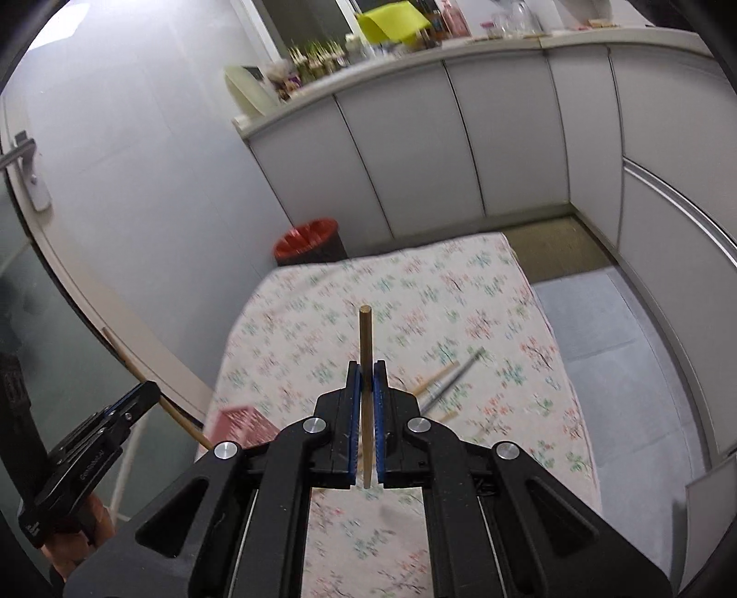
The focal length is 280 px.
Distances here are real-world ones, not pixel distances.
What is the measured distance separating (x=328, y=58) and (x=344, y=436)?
167.8 centimetres

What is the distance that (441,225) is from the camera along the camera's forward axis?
111.1cm

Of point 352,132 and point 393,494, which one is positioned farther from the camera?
point 352,132

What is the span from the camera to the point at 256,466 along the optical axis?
0.218 ft

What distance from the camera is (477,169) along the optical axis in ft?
3.036

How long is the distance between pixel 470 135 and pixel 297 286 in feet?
2.590

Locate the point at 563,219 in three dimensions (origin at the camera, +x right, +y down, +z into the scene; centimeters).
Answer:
(84.7, -35.7, 99.2)

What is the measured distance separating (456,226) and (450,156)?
299 mm

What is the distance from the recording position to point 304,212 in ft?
3.734

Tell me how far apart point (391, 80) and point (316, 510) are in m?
1.122

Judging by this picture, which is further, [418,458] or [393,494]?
[393,494]

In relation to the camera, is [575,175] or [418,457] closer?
[418,457]

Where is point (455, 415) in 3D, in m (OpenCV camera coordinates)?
(0.111, 0.147, 0.332)

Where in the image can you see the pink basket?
(239, 426)

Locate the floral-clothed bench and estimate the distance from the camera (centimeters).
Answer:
(483, 295), 45.8 centimeters

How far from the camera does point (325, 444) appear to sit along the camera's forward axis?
0.075 m

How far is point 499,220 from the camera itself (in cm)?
105.5

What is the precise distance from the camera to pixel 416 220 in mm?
1109

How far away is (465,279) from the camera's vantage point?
0.501 m
